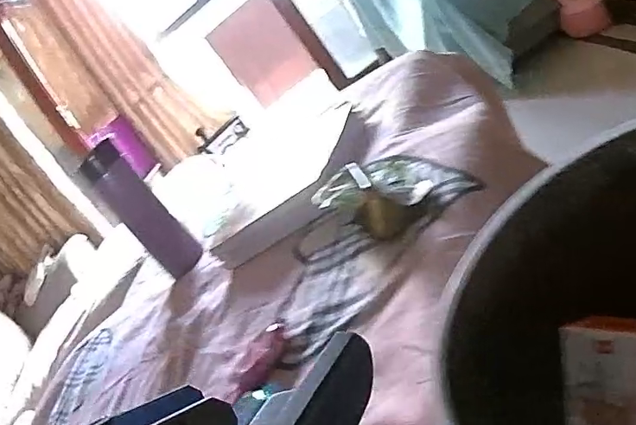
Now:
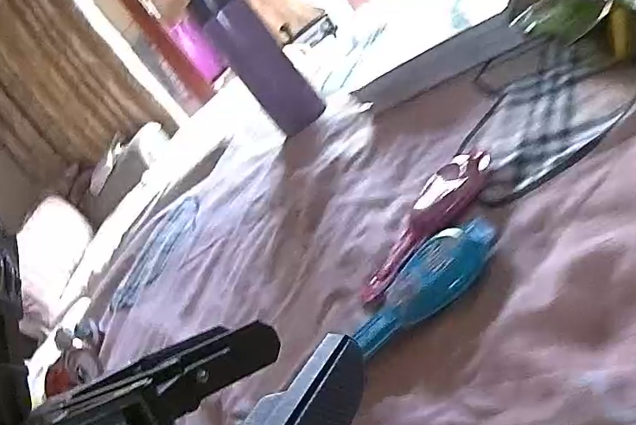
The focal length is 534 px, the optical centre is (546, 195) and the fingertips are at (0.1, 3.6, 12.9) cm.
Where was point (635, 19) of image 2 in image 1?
[388, 204]
